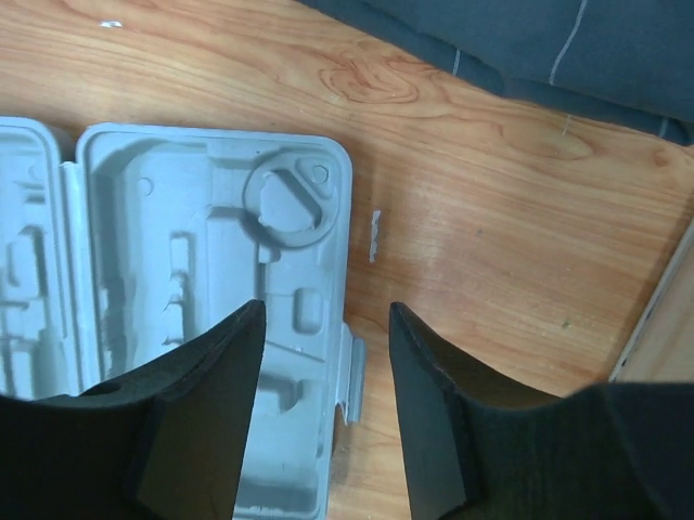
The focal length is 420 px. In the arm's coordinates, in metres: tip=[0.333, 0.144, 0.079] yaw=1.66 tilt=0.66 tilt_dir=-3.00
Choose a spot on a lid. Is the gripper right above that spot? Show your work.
Lid: pixel (136, 243)
Where the gripper would land: (333, 281)
Gap right in the picture ~ -0.099 m
Gap up in the picture ~ 0.014 m
Picture right, in the arm's axes = (cos(yaw), sin(yaw)) = (cos(1.66), sin(1.66)) = (-0.089, 0.996)
Picture up, in the arm's axes = (-sin(yaw), cos(yaw)) = (-0.996, -0.089)
Move = gap right * picture right + gap up * picture up = -0.099 * (-0.089, 0.996) + 0.014 * (-0.996, -0.089) = (-0.005, -0.100) m
New position = tip + move = (0.333, 0.144) + (-0.005, -0.100) = (0.328, 0.044) m
Length of the move = sqrt((-0.005)**2 + (-0.100)**2) = 0.100 m
Lined up (within 0.02 m)? 0.100 >= 0.02, so no
